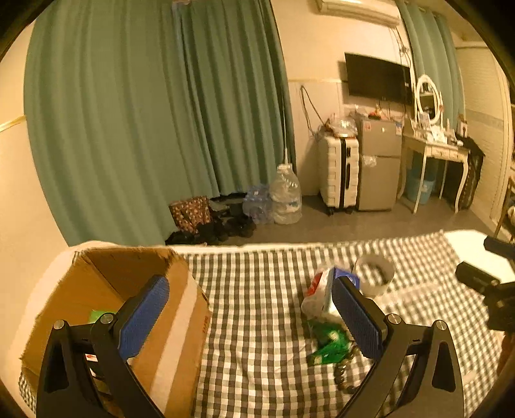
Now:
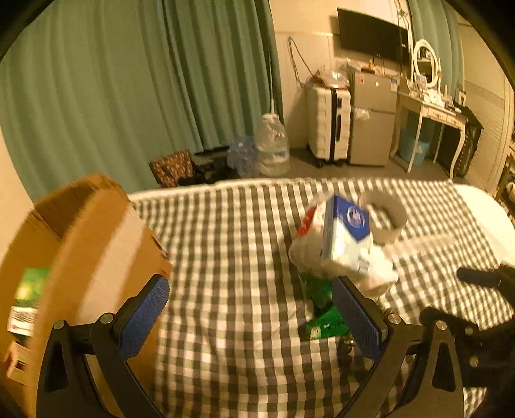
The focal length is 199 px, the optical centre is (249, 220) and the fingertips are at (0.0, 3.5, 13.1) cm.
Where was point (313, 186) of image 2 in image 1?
[322, 251]
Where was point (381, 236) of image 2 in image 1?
[373, 290]
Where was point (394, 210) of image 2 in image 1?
[386, 268]
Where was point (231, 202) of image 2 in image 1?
[257, 264]
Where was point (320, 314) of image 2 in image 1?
[322, 347]
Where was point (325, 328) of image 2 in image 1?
[325, 357]
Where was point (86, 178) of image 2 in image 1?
[151, 248]
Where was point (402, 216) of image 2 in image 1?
[391, 273]
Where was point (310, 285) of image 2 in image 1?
[315, 328]
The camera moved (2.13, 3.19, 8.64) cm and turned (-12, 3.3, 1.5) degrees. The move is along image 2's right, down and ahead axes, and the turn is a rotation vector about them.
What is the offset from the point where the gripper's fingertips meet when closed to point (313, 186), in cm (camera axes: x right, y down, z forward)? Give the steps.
In image 1: (322, 251)
Lens distortion: too large to triangulate
Estimated depth: about 29.8 cm
Right of the camera: about 10.2 cm
Down from the camera: about -5.3 cm
Offset = (right, down, depth) - fingertips = (10.2, -5.3, 29.8) - (0.0, 3.5, 13.1) = (10.2, -8.8, 16.7) cm
If I closed now, would that point be between the fingertips? no
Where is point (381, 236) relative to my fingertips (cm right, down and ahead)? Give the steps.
In image 1: (373, 290)
Lens distortion: too large to triangulate
Estimated depth: about 20.9 cm
Right of the camera: about 16.7 cm
Down from the camera: about 2.0 cm
Offset = (right, down, depth) - fingertips = (16.7, 2.0, 20.9) - (0.0, 3.5, 13.1) = (16.7, -1.5, 7.8) cm
If I closed now, would that point be between the fingertips? no
